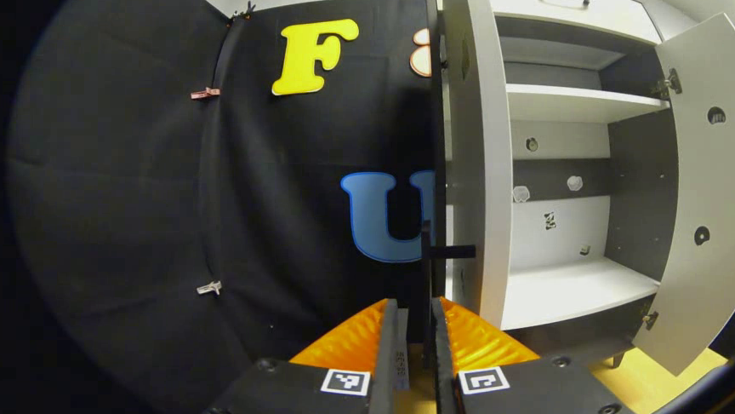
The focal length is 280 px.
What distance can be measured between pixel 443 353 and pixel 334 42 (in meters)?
0.982

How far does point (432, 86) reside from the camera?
1.174ft

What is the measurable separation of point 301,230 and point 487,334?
81.5 cm

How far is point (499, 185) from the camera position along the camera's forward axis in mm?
132

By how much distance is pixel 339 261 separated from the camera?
872 millimetres

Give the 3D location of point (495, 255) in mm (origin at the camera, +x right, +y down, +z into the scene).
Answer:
(71, 33, 140)

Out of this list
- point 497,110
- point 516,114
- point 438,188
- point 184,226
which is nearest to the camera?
point 497,110

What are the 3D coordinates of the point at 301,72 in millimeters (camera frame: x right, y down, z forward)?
(-236, -491, 786)

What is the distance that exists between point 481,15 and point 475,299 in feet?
0.681

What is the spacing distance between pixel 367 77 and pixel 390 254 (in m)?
0.643

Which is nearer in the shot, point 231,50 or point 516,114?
point 516,114

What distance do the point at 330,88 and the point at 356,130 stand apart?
0.609ft

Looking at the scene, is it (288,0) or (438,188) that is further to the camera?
(288,0)

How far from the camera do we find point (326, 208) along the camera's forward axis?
0.848 meters

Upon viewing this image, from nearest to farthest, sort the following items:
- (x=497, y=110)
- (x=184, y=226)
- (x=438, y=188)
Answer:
(x=497, y=110)
(x=438, y=188)
(x=184, y=226)

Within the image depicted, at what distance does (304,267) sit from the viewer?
88.5 cm

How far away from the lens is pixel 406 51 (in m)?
0.753

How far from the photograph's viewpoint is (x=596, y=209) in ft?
1.930

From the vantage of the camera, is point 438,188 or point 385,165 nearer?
point 438,188

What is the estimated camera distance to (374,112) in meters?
0.787

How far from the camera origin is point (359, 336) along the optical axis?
0.345 ft

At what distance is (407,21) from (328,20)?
0.945 ft

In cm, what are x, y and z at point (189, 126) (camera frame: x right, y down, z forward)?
(-60.0, -26.7, 72.3)
